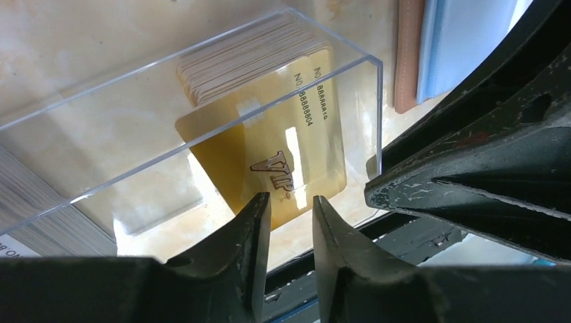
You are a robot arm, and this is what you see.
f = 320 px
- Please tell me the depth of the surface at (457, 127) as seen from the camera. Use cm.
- 12.6 cm
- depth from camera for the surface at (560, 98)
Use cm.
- 7.9 cm
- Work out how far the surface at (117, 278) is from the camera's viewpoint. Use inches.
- 1.3 in
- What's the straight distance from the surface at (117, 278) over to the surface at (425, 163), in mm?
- 112 mm
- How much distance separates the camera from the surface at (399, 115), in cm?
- 22.8 cm
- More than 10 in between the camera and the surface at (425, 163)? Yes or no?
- no
